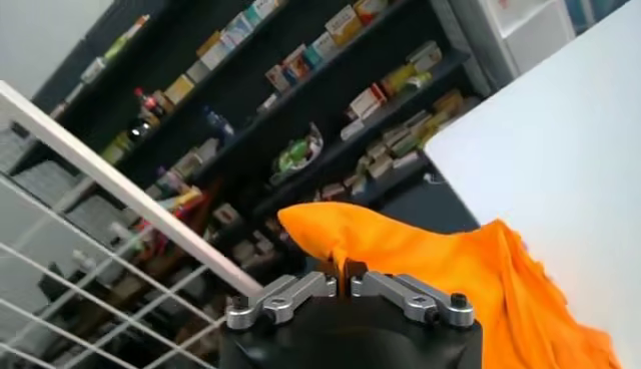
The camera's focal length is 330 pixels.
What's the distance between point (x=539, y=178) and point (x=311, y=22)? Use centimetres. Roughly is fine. About 149 centimetres
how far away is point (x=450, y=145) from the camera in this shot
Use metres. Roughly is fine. About 0.58 metres
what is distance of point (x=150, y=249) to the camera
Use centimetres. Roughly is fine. About 143 centimetres
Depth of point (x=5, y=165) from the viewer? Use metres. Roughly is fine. About 1.71 metres
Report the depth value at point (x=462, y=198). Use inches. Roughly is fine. About 19 inches
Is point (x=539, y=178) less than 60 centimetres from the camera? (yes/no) Yes
